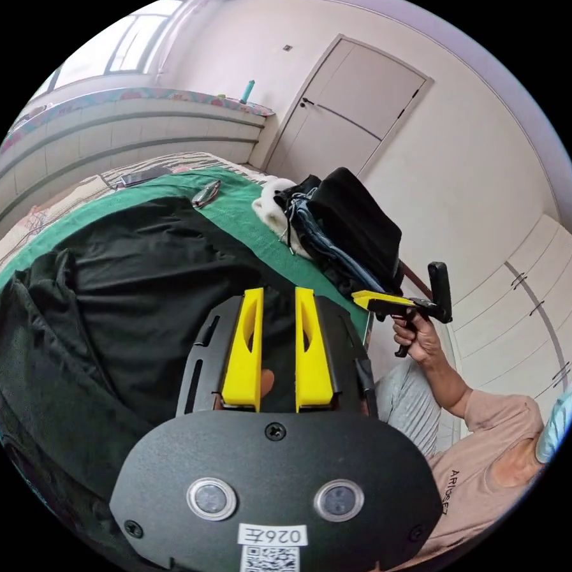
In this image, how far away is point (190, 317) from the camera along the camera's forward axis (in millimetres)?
238

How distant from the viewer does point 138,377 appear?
0.527ft

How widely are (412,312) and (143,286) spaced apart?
0.426 metres

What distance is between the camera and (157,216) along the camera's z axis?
32.9cm

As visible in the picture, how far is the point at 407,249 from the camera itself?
195.0 centimetres

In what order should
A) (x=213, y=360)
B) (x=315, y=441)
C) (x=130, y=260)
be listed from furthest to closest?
(x=130, y=260), (x=213, y=360), (x=315, y=441)

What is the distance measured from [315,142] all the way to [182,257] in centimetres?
224.5

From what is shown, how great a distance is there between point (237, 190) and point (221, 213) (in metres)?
0.174

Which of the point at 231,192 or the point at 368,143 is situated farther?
the point at 368,143

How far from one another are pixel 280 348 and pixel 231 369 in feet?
0.727

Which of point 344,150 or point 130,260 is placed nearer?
point 130,260

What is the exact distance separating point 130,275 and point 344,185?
0.564 metres

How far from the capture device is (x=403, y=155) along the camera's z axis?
1449mm

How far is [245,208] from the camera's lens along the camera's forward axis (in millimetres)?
517

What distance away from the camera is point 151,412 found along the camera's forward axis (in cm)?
14.5

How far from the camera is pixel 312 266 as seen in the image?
0.475 meters

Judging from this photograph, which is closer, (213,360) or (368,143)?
(213,360)

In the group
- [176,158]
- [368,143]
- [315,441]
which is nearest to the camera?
[315,441]

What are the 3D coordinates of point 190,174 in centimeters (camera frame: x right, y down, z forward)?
(-32.5, -38.8, 50.1)

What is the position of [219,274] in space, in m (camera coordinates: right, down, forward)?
(-0.114, -0.020, 0.296)

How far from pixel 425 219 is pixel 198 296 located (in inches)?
95.41

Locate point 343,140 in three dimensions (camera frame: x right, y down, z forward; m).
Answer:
(0.657, -1.662, 1.614)

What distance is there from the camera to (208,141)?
132.8cm
